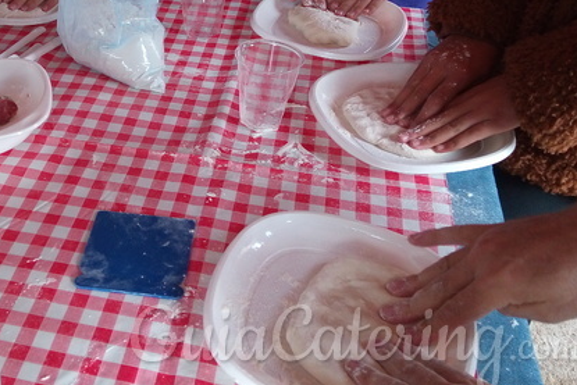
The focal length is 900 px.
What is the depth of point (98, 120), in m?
1.007
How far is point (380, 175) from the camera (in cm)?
92.8
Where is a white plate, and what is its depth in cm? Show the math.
Location: (377, 156)
Endpoints: (310, 88), (494, 163)
Span in the image = sqrt((494 - 310)^2 + (163 - 88)^2) = 199 px
Physical span ≈ 21.4 cm
Depth = focal length * physical span / span in the image = 900 * 21.4 / 199 = 96.8 cm
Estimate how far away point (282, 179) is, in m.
0.923
